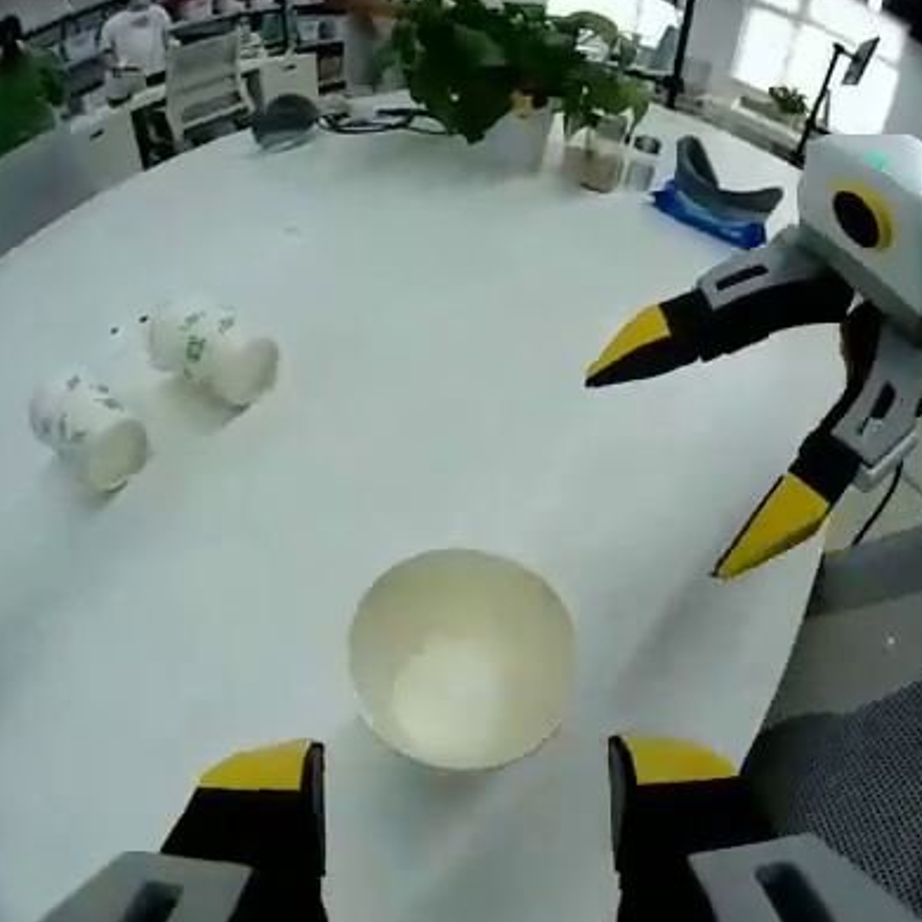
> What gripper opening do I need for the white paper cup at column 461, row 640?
My estimate is 7 cm.
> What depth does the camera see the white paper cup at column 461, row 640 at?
Around 16 cm.
